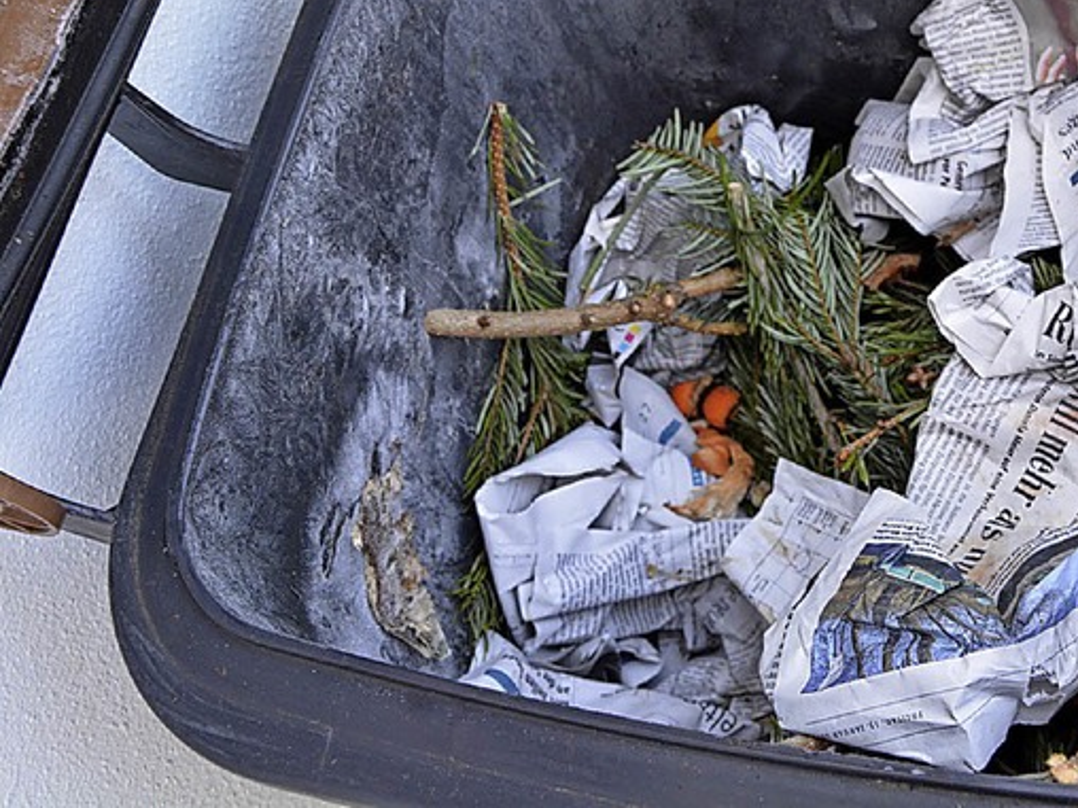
Q: Longest visible extent of the brown wooden stick? Give it in feet. Number only.
A: 0.6
Q: How far is the brown wooden stick from where the picture was taken? Give it in feet. Number only.
A: 4.4
Q: Camera-to-crumpled newspaper at (1036, 510) range? Give it in feet. Number only.
A: 4.0
Q: is the brown wooden stick thinner than 0.091 feet across
A: Yes.
